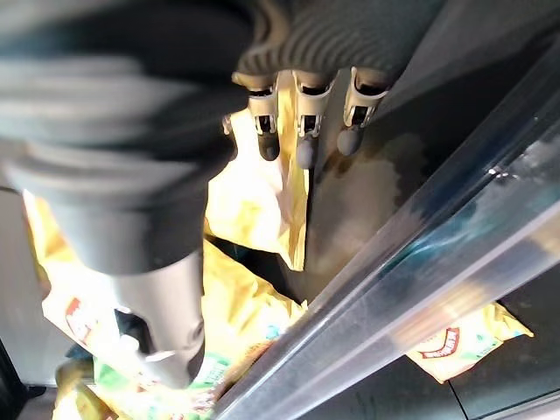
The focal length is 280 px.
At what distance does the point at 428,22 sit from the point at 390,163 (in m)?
0.123

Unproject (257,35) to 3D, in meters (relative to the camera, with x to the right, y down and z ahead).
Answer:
(-0.002, -0.042, 0.062)

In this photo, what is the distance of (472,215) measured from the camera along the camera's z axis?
0.102 meters

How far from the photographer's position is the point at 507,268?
0.106m

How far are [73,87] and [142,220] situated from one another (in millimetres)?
29

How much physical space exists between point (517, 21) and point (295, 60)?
124mm

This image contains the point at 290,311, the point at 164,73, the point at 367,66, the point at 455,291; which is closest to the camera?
the point at 164,73

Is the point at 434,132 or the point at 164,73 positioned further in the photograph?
the point at 434,132

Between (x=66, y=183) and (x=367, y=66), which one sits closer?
(x=66, y=183)

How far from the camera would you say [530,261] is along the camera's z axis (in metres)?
0.101

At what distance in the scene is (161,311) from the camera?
8.9cm

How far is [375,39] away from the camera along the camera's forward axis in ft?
0.232

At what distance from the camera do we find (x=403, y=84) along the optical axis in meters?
0.169

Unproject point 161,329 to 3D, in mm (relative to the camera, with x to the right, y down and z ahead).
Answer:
(-36, 36, 94)

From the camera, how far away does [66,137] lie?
5.2cm

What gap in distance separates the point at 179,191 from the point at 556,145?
10.8 cm

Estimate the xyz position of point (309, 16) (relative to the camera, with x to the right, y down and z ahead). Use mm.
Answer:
(9, -45, 61)

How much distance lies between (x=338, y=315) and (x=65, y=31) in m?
0.160

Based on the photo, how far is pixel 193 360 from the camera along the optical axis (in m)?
0.115

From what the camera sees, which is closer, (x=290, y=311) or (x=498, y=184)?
(x=498, y=184)

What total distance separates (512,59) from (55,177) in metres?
0.181

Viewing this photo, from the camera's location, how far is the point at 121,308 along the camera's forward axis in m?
0.086

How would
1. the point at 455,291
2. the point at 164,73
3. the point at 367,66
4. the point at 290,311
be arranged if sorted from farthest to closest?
the point at 290,311, the point at 455,291, the point at 367,66, the point at 164,73
